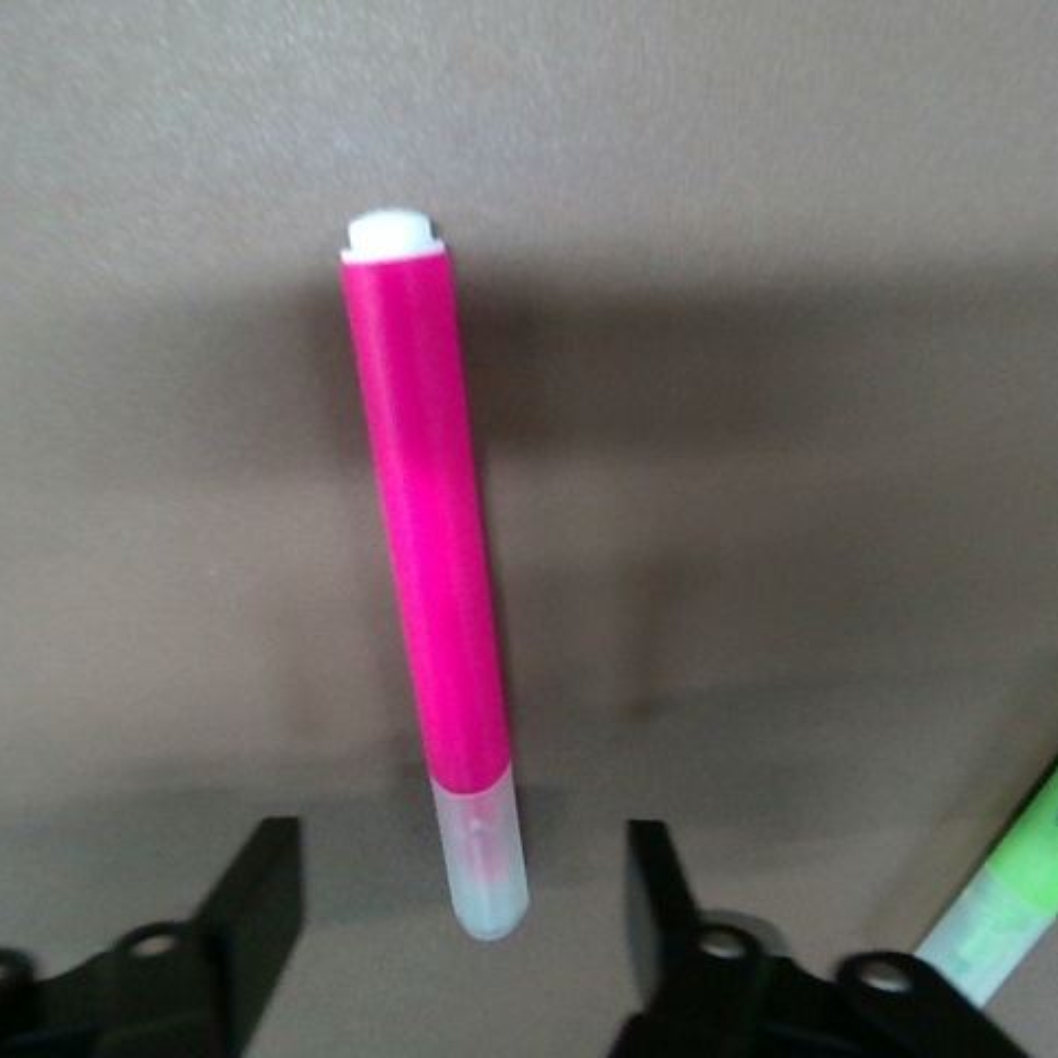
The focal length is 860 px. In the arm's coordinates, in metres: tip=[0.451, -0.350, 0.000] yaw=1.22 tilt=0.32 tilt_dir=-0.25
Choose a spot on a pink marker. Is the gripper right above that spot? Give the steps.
Pink marker: at (400, 287)
Going straight down, the gripper lands at: (462, 854)
Gap right in the picture ≈ -0.004 m
Gap up in the picture ≈ 0.107 m
Picture right, in the arm's axes = (cos(yaw), sin(yaw)) = (cos(1.22), sin(1.22)) = (0.344, 0.939)
Picture up, in the arm's axes = (-sin(yaw), cos(yaw)) = (-0.939, 0.344)
Move = gap right × picture right + gap up × picture up = -0.004 × (0.344, 0.939) + 0.107 × (-0.939, 0.344) = (-0.102, 0.033) m
Goal = tip + move = (0.451, -0.350) + (-0.102, 0.033) = (0.349, -0.317) m
Distance to move = √((-0.102)² + 0.033²) = 0.107 m
Lined up (within 0.02 m)? 0.107 ≥ 0.02, so no
